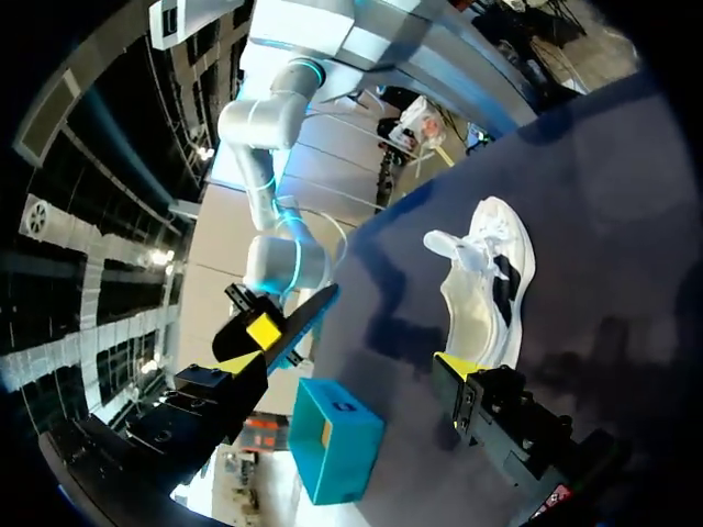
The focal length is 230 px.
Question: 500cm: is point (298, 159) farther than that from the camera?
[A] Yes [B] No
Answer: B

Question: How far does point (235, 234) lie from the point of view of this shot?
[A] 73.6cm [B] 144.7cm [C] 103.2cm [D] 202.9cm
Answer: D

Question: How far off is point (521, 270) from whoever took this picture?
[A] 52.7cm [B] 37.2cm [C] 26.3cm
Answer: C

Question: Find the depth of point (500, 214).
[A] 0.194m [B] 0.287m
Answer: B

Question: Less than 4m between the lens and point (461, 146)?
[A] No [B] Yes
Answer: B

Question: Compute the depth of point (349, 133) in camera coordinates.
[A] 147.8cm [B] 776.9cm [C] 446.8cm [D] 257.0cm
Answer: D

